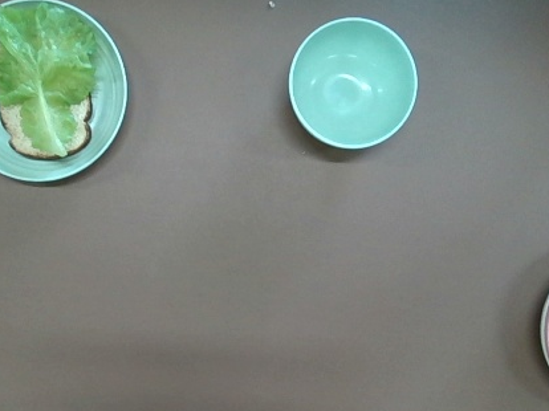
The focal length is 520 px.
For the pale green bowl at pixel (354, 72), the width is 13 cm.
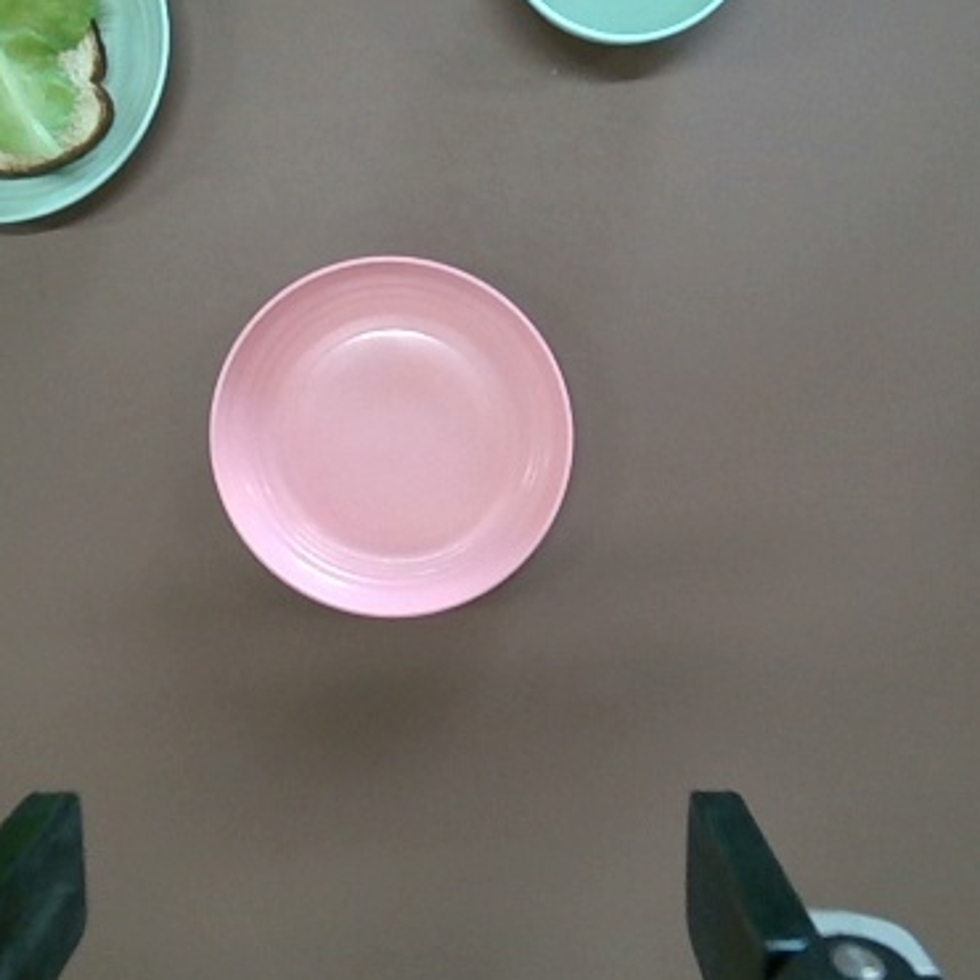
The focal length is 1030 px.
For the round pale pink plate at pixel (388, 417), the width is 19 cm.
